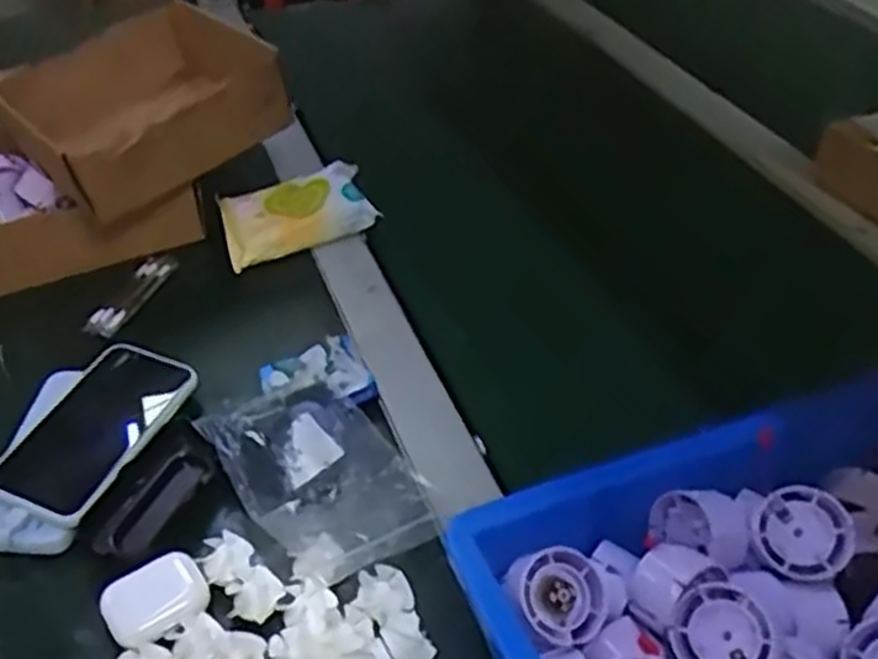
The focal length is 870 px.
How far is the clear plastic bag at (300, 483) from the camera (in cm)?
56.7
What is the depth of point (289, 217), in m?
0.780
